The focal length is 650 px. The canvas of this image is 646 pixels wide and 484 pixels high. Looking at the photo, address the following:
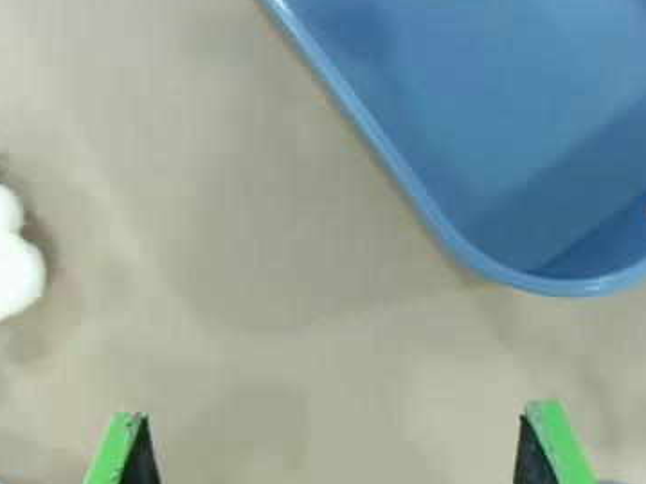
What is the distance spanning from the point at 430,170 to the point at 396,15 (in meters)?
0.065

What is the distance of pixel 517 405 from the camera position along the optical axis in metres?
0.232

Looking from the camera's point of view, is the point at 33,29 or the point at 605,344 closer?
the point at 605,344

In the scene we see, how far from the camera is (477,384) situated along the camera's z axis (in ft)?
0.769

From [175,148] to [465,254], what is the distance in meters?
0.151

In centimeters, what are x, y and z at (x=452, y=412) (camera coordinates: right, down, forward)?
(4.8, 6.4, 23.4)

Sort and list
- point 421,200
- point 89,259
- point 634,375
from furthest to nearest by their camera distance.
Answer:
point 89,259, point 634,375, point 421,200

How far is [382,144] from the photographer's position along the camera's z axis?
5.89 inches

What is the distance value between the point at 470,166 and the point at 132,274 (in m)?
0.139

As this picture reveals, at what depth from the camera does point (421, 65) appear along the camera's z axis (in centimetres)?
24.6

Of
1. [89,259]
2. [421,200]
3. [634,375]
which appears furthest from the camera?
[89,259]

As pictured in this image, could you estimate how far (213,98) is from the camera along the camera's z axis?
258 millimetres

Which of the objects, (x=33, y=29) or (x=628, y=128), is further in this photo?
(x=33, y=29)

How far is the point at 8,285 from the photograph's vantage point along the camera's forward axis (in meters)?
0.232

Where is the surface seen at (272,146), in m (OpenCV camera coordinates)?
(-0.020, -0.037, 0.253)

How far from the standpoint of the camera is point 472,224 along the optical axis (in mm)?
238

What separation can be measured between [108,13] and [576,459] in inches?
10.07

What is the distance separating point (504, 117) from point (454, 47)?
0.034 m

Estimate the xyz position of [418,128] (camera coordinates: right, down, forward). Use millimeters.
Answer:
(36, -43, 243)

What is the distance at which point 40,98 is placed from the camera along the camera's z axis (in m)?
0.268

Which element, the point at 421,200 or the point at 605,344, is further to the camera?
the point at 605,344

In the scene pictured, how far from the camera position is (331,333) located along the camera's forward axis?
242 millimetres

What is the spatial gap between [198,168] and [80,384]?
10.1cm
